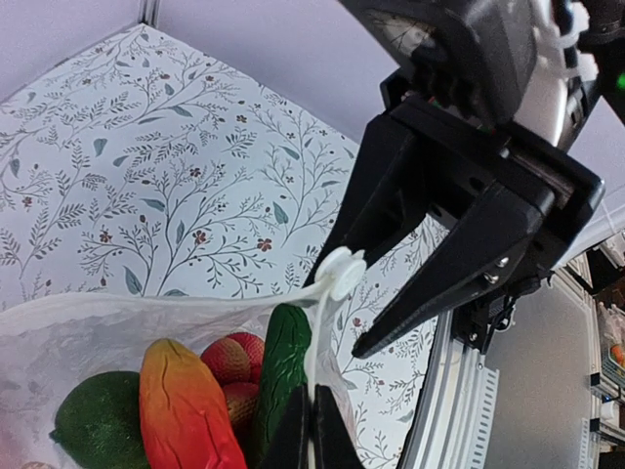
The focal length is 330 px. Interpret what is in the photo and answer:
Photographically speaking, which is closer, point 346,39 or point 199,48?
point 346,39

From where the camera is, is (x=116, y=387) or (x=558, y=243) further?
(x=116, y=387)

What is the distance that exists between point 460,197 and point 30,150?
46.2cm

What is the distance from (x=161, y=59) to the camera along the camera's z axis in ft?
1.559

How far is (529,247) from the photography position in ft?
0.391

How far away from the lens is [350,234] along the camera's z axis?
0.394 ft

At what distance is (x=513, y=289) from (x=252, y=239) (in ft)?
1.133

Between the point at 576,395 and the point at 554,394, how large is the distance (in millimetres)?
110

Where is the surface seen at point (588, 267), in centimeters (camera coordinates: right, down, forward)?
(84.1, 11.2, 75.7)

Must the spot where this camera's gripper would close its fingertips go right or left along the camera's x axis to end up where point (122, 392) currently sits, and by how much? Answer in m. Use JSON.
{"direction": "left", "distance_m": 0.100}

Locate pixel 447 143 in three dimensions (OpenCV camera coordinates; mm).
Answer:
(49, -31, 109)

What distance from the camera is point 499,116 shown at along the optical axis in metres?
0.076

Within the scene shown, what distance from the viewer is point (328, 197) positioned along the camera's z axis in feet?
1.508

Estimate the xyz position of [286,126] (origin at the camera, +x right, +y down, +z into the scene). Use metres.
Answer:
(-0.036, -0.161, 0.501)

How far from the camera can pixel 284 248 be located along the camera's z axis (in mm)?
392

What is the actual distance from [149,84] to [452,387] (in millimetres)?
617

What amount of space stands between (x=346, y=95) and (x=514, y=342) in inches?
20.36

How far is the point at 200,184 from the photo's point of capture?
390 millimetres

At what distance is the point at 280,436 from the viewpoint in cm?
6.6

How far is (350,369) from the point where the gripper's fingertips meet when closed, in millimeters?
277

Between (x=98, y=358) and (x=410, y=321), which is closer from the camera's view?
(x=410, y=321)

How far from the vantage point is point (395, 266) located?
0.446 meters

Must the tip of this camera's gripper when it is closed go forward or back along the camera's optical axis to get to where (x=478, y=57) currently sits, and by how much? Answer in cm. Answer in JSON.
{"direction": "back", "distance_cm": 4.0}

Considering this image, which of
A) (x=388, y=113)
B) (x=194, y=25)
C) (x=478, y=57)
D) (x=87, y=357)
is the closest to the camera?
(x=478, y=57)

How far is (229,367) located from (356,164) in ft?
0.446

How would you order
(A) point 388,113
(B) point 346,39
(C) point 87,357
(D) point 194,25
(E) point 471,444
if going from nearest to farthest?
(A) point 388,113, (C) point 87,357, (E) point 471,444, (B) point 346,39, (D) point 194,25

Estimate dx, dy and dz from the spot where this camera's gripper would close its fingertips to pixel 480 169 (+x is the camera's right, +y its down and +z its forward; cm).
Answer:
(5.8, -7.2, 0.8)
